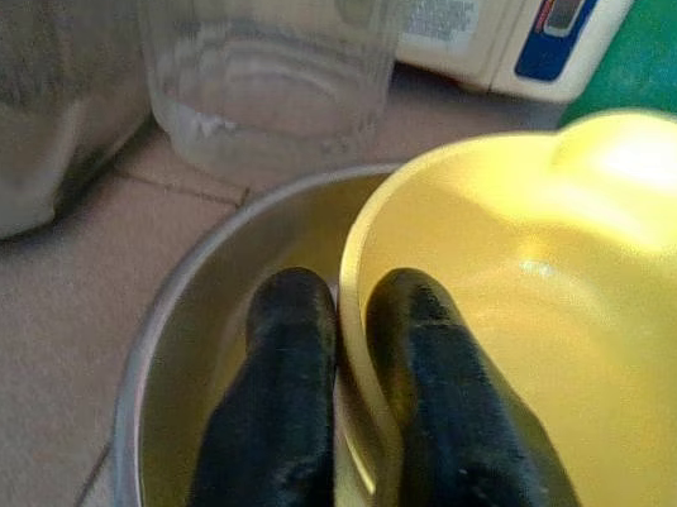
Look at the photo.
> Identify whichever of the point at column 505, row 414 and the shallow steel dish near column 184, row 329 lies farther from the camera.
The shallow steel dish near column 184, row 329.
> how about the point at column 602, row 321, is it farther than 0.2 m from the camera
No.
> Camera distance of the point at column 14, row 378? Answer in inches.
5.4 in.
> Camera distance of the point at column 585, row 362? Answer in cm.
14.5 cm.
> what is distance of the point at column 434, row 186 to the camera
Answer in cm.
12.8 cm.
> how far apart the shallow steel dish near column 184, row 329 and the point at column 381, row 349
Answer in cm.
7.9 cm.
